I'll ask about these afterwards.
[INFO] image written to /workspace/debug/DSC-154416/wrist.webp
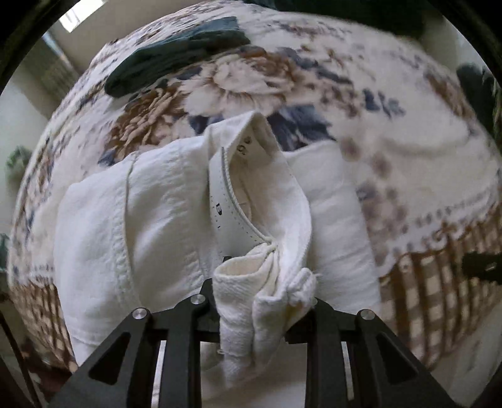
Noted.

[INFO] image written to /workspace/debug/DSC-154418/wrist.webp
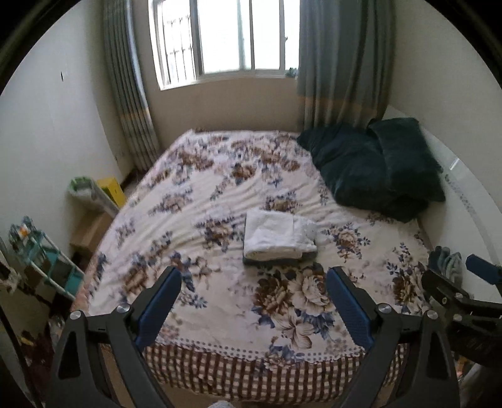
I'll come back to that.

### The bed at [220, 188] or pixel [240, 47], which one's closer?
The bed at [220, 188].

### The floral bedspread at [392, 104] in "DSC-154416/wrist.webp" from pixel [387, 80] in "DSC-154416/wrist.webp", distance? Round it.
3 inches.

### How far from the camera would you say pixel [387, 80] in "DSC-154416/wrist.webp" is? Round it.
8 inches.

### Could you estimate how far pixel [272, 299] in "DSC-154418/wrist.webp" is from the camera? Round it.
23 inches.

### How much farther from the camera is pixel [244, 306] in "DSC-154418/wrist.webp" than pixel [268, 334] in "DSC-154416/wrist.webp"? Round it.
20 inches.

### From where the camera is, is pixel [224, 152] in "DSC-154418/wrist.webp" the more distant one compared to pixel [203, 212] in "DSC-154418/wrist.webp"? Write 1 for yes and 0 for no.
1

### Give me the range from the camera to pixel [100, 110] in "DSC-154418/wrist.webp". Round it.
52 inches.

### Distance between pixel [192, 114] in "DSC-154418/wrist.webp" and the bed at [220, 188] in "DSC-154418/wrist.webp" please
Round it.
44 inches.

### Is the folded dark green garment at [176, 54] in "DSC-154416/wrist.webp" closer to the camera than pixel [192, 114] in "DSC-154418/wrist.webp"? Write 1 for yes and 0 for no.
1

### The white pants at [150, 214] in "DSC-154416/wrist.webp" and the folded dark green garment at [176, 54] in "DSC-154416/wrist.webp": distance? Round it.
15 inches.

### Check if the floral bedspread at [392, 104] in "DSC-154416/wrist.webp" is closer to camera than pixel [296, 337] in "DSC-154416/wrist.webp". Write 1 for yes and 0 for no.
0

